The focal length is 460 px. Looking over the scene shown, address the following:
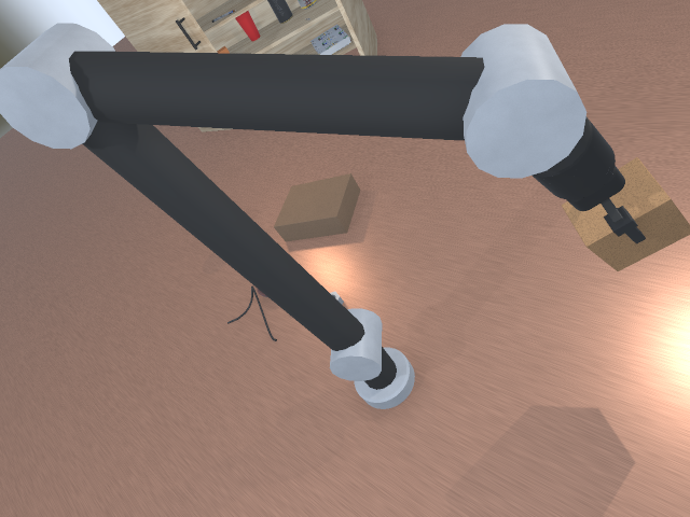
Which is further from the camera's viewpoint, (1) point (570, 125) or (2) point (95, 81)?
(2) point (95, 81)

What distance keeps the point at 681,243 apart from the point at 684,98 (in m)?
0.394

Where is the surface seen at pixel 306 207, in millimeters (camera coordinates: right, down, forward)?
(-100, -134, 1206)

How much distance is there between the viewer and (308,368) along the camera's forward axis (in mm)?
943

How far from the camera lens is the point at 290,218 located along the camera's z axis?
47.55 inches

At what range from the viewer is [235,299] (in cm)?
119.4

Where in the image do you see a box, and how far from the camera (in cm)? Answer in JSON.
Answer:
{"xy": [318, 208], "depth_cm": 117.9}

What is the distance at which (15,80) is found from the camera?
0.387 m

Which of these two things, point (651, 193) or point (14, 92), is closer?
point (14, 92)

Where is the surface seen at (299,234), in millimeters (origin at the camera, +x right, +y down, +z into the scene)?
(-121, -64, 1216)

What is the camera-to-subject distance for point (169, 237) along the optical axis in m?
1.571

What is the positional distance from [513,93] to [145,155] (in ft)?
1.158

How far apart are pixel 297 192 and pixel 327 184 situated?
0.097 meters

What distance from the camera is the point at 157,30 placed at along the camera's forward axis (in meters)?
1.645

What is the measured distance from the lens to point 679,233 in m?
0.508

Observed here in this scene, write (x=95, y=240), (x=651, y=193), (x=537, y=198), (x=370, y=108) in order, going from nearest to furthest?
1. (x=370, y=108)
2. (x=651, y=193)
3. (x=537, y=198)
4. (x=95, y=240)

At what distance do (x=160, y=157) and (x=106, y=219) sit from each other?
1.659 m

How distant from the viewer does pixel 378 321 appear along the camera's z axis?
760 mm
